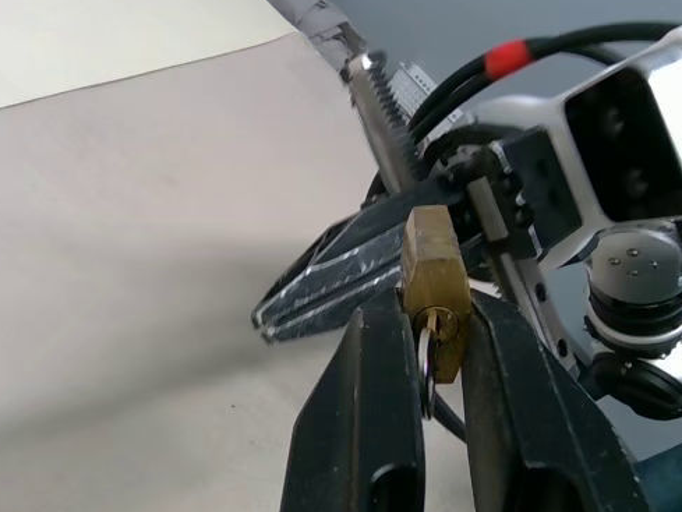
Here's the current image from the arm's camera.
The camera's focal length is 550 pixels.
**What's the z-distance of pixel (268, 324) from the camera, in millimetres? Number only.**
122

**What's the distance from my viewpoint to pixel (460, 359), in millimetres? Number only.**
92

**what depth is pixel (225, 497) at
Report lengths in millimetres. Number only.**
233

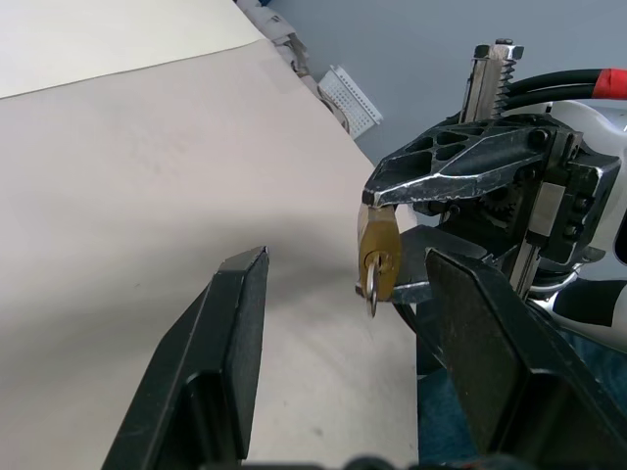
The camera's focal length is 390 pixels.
**What's the z-distance of pixel (216, 341) from the camera, in millimetres? Number only.**
64

**What's the distance from my viewpoint to pixel (608, 149), in millimetres? Number only.**
134

**what depth is pixel (601, 134) at
Report lengths in millimetres. Number only.**
135

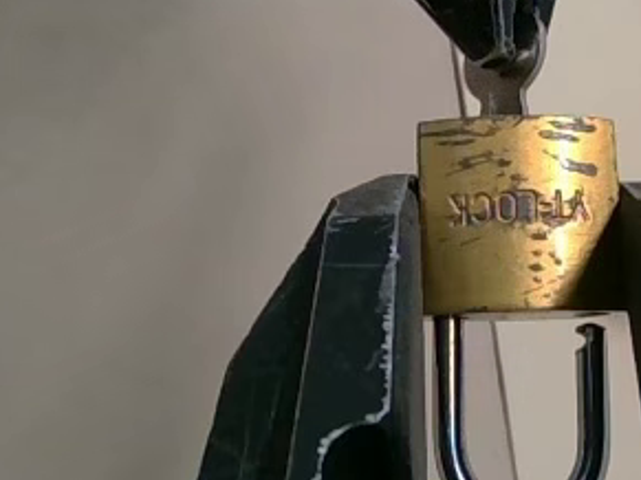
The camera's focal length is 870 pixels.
**What's the z-distance of pixel (38, 236) from the camera, in millimetres? Number only.**
219

**What's the distance from my viewpoint to pixel (589, 166), in millimetres? Number only.**
103

**what depth is pixel (509, 40) at
Report lengths in millimetres. Number only.**
105

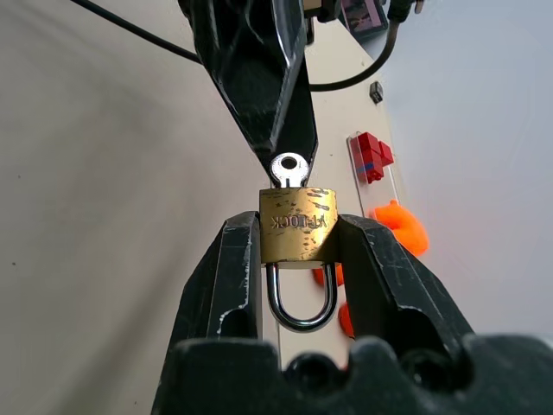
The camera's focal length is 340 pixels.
**What's the z-distance of pixel (39, 237) from the camera, in millimetres? Number only.**
178

**What's the distance from my viewpoint to pixel (277, 220), in millimetres? Number only.**
100

**what depth is pixel (155, 263) at
Report lengths in millimetres. Number only.**
225

